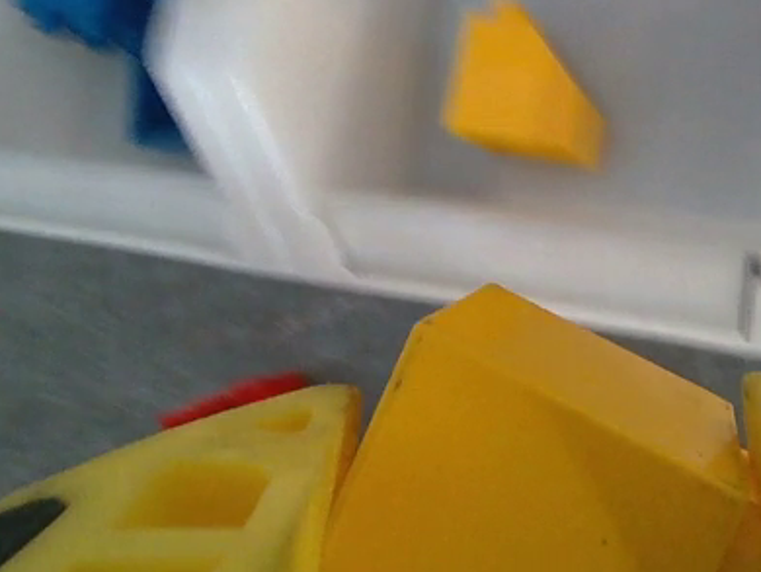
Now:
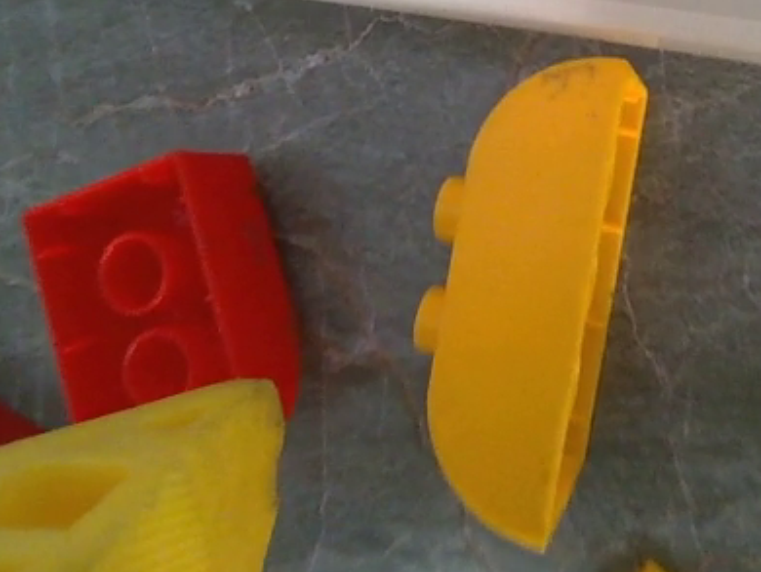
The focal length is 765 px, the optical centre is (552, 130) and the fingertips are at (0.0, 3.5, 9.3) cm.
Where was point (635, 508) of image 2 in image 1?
out of view
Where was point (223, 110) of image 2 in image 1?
[285, 341]
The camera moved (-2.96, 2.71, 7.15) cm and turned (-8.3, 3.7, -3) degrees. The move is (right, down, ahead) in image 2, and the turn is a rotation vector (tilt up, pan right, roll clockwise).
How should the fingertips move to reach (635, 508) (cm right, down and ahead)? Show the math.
Same point in image 1: out of view, so can't triangulate
Depth by eye ≈ 12.5 cm
Right of the camera = (x - centre x) × depth / focal length = (635 - 552) × 12.5 / 765 = 1.4 cm
Down from the camera = (y - centre y) × depth / focal length = (508 - 130) × 12.5 / 765 = 6.2 cm
Offset = (right, down, depth) - fingertips = (1.4, 6.2, 12.5) - (0.0, 3.5, 9.3) = (1.4, 2.7, 3.2) cm
Would the fingertips close on that exact spot? no
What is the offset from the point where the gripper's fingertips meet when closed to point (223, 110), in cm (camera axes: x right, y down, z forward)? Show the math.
Same point in image 1: (285, 341)
Lens distortion: small
Corrected for the turn = (285, 341) rotated by (8.3, -3.7, 3) degrees = (229, 214)
Parallax in y = 214 - 110 = 104 px
Pixels from centre = 214 - 130 = 84 px
Depth = (focal length × move down - pixels from centre × move ahead) / parallax = (765 × 2.71 - 84 × 7.15) / 104 = (2073.15 - 600.6) / 104 = 1472.55 / 104 = 14.2 cm
Right of the camera = (x - centre x) × depth / focal length = (223 - 552) × 14.2 / 765 = -6.1 cm
Down from the camera = (y - centre y) × depth / focal length = (110 - 130) × 14.2 / 765 = -0.4 cm
Offset = (right, down, depth) - fingertips = (-6.1, -0.4, 14.2) - (0.0, 3.5, 9.3) = (-6.1, -3.9, 4.9) cm
Would the fingertips close on that exact spot? no
